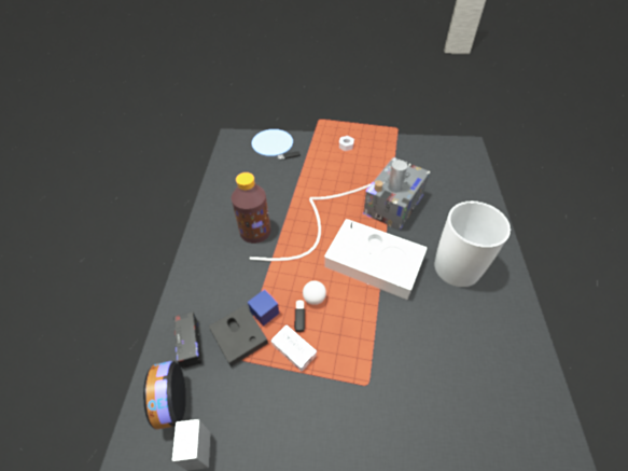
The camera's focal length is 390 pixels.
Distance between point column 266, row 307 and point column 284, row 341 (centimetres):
6
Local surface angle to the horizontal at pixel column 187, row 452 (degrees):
1
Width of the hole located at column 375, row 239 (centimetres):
3
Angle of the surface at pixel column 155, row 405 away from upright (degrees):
54
